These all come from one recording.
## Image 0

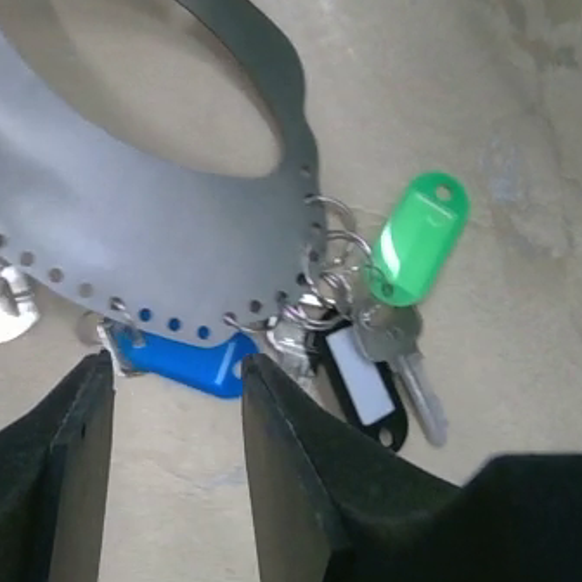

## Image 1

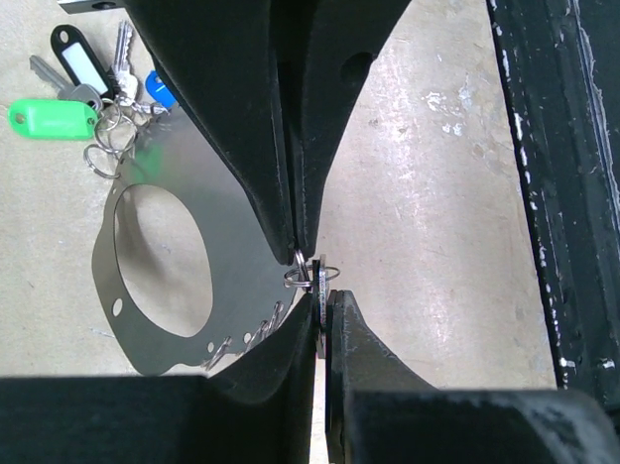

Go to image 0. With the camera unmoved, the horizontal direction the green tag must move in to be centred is left.
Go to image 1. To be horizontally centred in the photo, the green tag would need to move right.
